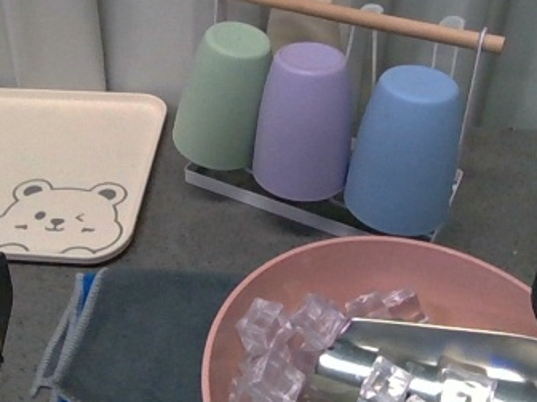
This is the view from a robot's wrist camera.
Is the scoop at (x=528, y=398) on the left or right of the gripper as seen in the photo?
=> Right
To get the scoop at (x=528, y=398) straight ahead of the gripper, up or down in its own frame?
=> Down
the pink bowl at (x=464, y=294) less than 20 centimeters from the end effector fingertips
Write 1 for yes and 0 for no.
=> 0
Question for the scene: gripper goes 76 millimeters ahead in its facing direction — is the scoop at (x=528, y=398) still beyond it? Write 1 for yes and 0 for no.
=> 1
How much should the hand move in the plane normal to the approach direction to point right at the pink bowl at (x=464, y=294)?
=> 14.3 centimeters right, 20.3 centimeters down
